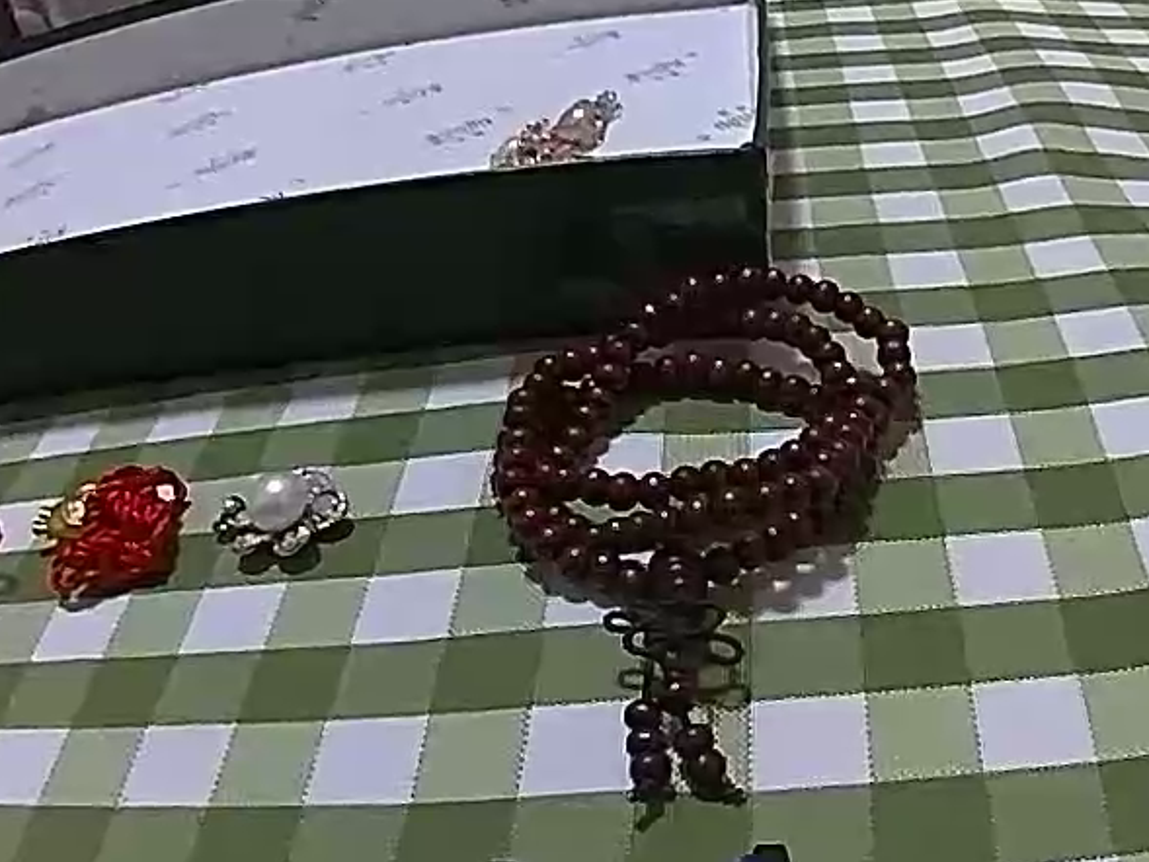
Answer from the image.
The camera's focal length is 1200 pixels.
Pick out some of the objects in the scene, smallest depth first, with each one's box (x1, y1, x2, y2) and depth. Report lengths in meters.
dark red bead bracelet: [492, 267, 915, 807]; 0.168 m
red knotted cord ornament: [37, 466, 189, 605]; 0.186 m
gold brooch: [492, 92, 620, 170]; 0.244 m

